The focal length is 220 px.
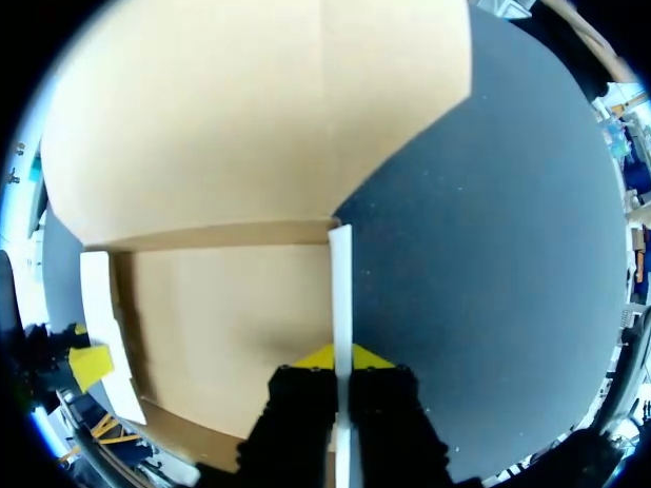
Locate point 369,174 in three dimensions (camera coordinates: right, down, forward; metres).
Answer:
(0.023, -0.037, 0.111)

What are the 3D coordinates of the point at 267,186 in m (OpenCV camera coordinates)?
(-0.033, -0.032, 0.117)

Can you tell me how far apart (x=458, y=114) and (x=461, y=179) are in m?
0.053

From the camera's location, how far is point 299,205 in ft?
0.374

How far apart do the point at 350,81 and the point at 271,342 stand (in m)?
0.167

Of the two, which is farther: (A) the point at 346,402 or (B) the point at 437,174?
(B) the point at 437,174

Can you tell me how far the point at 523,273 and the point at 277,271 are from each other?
15.2 centimetres

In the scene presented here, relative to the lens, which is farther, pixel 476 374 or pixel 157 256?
pixel 157 256

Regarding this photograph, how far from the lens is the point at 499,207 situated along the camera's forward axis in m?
0.104

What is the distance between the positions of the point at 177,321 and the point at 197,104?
163mm

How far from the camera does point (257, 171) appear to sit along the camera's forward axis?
0.389ft

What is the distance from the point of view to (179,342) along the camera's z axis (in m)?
0.114

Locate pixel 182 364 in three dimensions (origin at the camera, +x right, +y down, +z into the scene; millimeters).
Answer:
(-102, 80, 113)

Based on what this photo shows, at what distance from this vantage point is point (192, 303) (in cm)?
11.5

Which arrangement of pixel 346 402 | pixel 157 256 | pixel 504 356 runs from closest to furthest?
pixel 346 402, pixel 504 356, pixel 157 256

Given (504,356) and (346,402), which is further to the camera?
(504,356)

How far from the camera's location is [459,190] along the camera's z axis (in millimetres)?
108

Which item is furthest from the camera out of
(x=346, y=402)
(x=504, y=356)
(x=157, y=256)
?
(x=157, y=256)

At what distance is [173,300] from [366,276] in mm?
123

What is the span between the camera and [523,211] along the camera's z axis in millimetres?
102

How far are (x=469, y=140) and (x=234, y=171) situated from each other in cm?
14.8

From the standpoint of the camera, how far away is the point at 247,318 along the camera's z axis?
111mm

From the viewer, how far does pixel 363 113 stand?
11.4 cm
